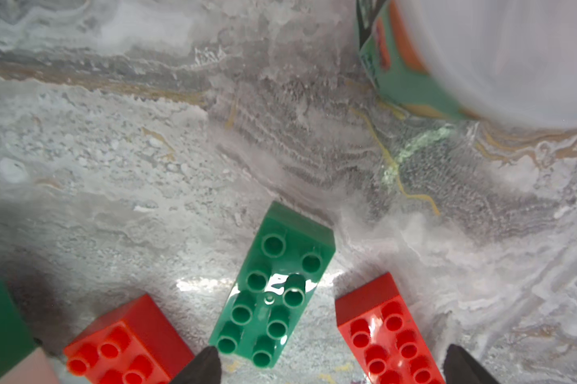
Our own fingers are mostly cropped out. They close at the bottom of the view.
* **claw tip to the green lego brick near <290, 254> distance:** 3.9 centimeters
